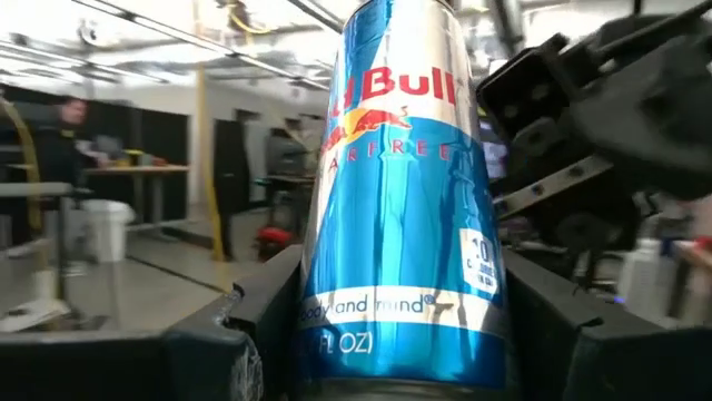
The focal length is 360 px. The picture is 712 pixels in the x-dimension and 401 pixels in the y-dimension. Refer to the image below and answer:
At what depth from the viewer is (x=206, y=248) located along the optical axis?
445.2 centimetres

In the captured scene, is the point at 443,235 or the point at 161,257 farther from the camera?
the point at 161,257

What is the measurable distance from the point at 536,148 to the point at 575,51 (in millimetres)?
58

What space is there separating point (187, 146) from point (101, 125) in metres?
0.983

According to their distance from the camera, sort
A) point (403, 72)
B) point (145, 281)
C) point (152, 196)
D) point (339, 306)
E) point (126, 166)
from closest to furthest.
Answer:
point (339, 306) → point (403, 72) → point (145, 281) → point (126, 166) → point (152, 196)

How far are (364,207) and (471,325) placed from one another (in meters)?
0.034

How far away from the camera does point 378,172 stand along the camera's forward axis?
88 millimetres

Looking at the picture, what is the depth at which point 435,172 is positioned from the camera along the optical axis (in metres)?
0.089

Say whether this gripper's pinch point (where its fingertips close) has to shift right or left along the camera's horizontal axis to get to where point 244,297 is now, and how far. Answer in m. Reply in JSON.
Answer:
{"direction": "left", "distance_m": 0.033}

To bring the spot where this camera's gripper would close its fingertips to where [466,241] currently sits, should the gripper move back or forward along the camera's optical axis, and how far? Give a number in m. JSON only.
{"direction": "back", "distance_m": 0.027}

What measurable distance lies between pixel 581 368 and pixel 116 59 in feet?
17.233

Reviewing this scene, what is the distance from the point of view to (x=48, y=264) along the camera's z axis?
2.471 meters

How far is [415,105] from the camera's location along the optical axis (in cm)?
9.8

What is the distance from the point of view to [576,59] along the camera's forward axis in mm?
201

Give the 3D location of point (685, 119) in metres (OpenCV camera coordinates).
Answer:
(0.126, -0.032, 0.137)

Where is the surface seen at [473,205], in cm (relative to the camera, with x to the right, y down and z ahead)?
(2.8, 0.0, 8.9)

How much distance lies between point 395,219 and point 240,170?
15.082 feet

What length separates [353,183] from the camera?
0.292ft

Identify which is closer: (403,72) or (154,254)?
(403,72)

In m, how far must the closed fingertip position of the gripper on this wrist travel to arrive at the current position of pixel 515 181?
0.131

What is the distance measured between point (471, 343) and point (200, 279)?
3858mm

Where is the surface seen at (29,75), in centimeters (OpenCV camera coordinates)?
(-346.6, -135.5, 375.3)

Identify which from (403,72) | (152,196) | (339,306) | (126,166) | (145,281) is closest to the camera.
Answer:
(339,306)

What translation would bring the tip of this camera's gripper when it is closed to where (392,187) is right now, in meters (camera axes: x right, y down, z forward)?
(-0.002, -0.023, -0.024)

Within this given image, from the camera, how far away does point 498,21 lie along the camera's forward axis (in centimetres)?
251.4

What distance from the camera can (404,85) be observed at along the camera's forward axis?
102mm

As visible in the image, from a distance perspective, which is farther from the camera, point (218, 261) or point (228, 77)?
point (228, 77)
